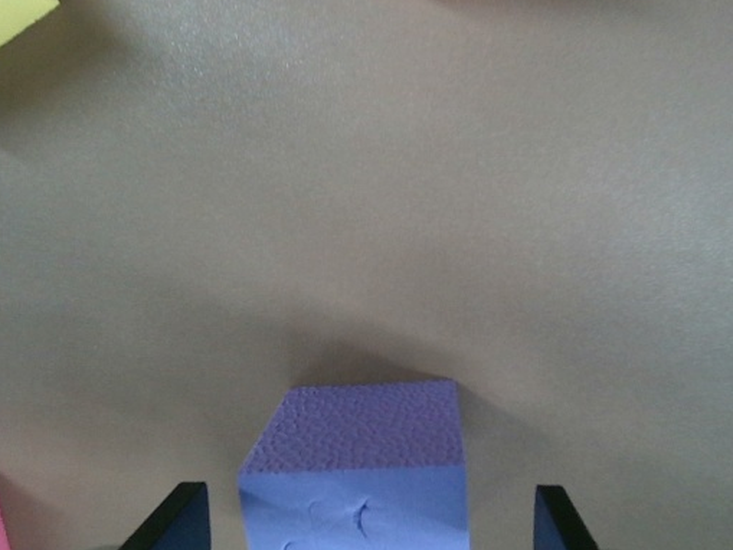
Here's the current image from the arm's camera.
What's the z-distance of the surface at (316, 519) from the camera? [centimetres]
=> Depth: 14.4 cm.
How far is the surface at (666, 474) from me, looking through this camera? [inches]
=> About 7.6 in from the camera.
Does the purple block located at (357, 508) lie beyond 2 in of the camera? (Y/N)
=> Y
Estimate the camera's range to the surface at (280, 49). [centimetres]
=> Roughly 18.2 cm.
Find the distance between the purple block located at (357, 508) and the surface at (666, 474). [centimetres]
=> Roughly 12.4 cm.
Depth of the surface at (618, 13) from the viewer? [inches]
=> Somewhere near 6.6 in.
